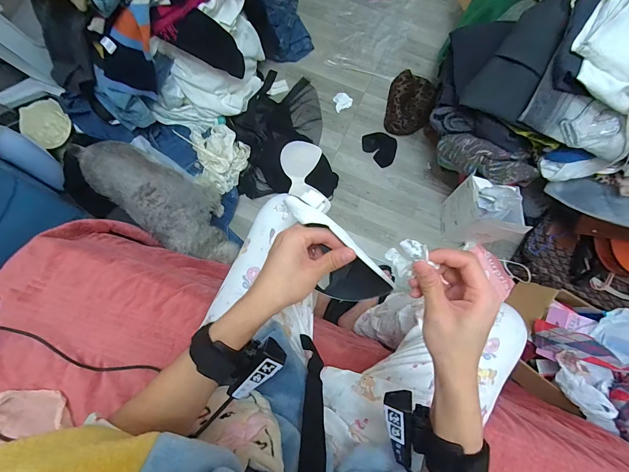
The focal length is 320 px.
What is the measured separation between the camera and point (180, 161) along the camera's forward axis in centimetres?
100.0

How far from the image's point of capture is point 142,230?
0.810 m

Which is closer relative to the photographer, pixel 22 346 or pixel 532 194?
pixel 22 346

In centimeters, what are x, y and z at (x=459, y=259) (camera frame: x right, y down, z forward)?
(13.0, 2.1, 28.6)

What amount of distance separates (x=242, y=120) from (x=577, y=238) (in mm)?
1112

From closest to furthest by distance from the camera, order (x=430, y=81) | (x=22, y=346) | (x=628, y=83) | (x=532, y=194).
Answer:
(x=22, y=346) → (x=628, y=83) → (x=532, y=194) → (x=430, y=81)

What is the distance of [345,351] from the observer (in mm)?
588

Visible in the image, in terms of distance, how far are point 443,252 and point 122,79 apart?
91.5 centimetres

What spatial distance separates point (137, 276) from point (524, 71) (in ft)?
2.970

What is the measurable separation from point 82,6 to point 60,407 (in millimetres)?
760

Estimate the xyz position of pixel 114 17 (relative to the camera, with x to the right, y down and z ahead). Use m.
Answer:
(-0.452, -0.493, 0.718)

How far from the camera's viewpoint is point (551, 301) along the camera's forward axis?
828 millimetres

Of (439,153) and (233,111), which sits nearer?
(439,153)

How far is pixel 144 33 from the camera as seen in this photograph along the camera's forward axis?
742mm

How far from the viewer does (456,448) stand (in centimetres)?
28.9

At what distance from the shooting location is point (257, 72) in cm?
108.9

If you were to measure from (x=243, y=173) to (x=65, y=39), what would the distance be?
21.16 inches

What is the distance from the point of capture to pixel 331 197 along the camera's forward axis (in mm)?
1051

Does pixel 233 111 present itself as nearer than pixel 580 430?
No

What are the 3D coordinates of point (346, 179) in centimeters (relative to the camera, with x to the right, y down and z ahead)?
(10.6, -19.0, 105.8)

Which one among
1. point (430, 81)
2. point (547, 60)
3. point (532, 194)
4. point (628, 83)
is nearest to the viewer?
point (628, 83)

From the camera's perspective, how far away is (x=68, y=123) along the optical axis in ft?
3.196

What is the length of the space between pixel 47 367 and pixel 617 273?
1370mm
